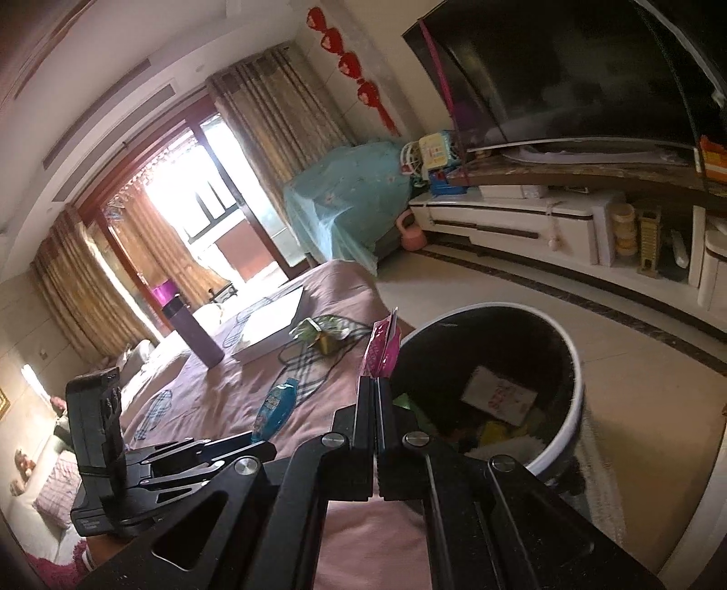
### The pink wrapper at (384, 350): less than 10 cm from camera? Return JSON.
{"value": false}

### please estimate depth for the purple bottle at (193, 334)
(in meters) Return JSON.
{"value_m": 0.581}

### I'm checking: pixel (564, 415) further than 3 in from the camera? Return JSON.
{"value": true}

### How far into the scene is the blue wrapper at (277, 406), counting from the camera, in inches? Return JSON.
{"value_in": 7.8}

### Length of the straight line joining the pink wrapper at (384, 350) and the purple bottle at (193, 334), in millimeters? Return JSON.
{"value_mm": 620}

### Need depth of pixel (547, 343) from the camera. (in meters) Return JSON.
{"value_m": 0.226}

